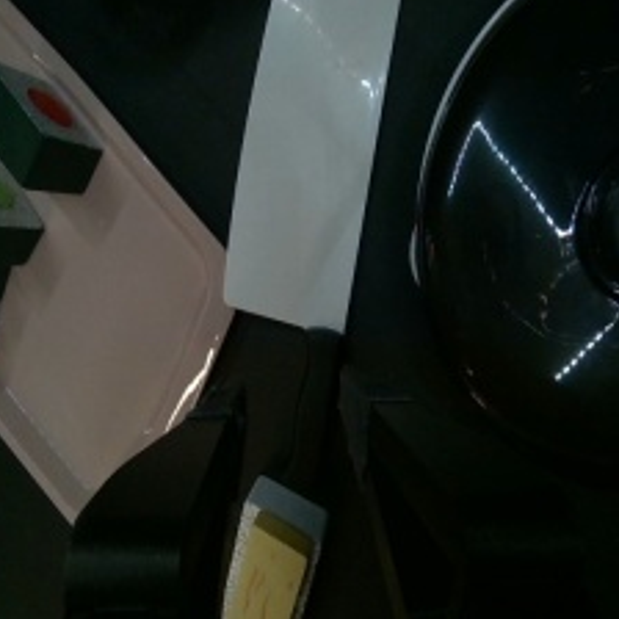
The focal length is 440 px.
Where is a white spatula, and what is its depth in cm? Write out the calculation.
Position in the image: (302, 158)
Edges: (243, 140), (371, 162)
Span in the image = sqrt((371 - 243)^2 + (162 - 140)^2) = 130 px
True span: about 5.4 cm
Distance from the camera = focal length * true span / span in the image = 440 * 5.4 / 130 = 18.3 cm
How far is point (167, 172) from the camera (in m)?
0.200
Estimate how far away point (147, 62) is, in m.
0.195
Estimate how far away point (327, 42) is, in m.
0.167
